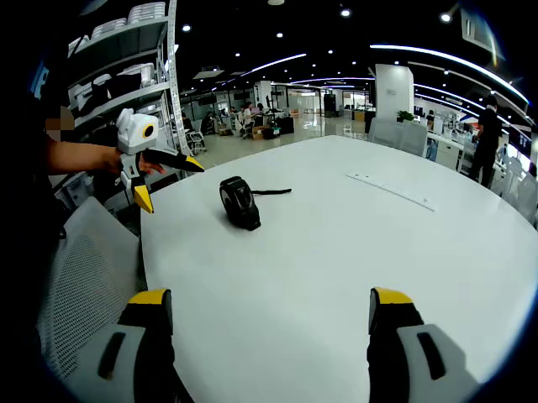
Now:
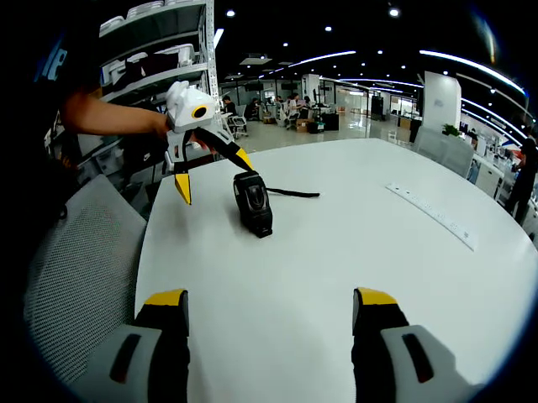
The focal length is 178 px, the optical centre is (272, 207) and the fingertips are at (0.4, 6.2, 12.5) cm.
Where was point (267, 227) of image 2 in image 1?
[256, 220]
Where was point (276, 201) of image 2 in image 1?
[256, 200]
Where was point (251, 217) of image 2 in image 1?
[241, 214]
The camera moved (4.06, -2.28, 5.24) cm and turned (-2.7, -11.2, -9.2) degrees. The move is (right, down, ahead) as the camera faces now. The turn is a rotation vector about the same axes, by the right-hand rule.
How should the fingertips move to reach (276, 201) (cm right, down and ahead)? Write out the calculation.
Match in image 1: (256, 200)
Lens distortion: small
With the camera's turn undone = (256, 200) rotated by (2.7, 11.2, 9.2) degrees = (293, 192)
Shift in x = 293 - 276 = 17 px
Pixels from centre = 293 - 272 = 21 px
Depth = (focal length * move right - pixels from centre * move ahead) / shift = (178 * 4.06 - 21 * 5.24) / 17 = (722.68 - 110.04) / 17 = 612.64 / 17 = 36.0 cm
Right of the camera = (x - centre x) * depth / focal length = (276 - 272) * 36.0 / 178 = 0.8 cm
Down from the camera = (y - centre y) * depth / focal length = (201 - 207) * 36.0 / 178 = -1.2 cm
From the fingertips = (right, down, depth) - fingertips = (0.8, -1.2, 36.0) - (0.4, 6.2, 12.5) = (0.4, -7.4, 23.5) cm
Between the fingers? no
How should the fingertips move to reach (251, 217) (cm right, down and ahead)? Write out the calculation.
Match in image 1: (241, 214)
Lens distortion: small
With the camera's turn undone = (241, 214) rotated by (2.7, 11.2, 9.2) degrees = (276, 203)
Shift in x = 276 - 251 = 25 px
Pixels from centre = 276 - 272 = 4 px
Depth = (focal length * move right - pixels from centre * move ahead) / shift = (178 * 4.06 - 4 * 5.24) / 25 = (722.68 - 20.96) / 25 = 701.72 / 25 = 28.1 cm
Right of the camera ~ -3.2 cm
Down from the camera ~ 1.7 cm
From the fingertips = (right, down, depth) - fingertips = (-3.2, 1.7, 28.1) - (0.4, 6.2, 12.5) = (-3.6, -4.5, 15.6) cm
Between the fingers? no
